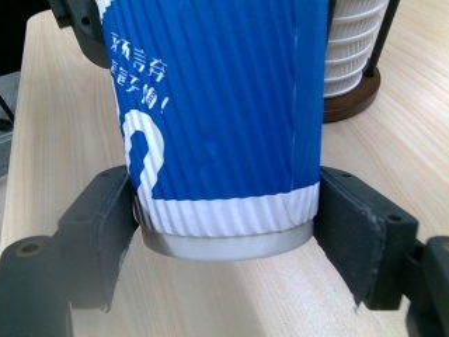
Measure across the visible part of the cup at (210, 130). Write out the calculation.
Physical span ≈ 4.8 cm
Endpoints: (121, 130), (320, 130)
Apparent span = 320 - 121 = 199 px
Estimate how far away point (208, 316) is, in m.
0.164
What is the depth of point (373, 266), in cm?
6.9
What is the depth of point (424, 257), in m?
0.063
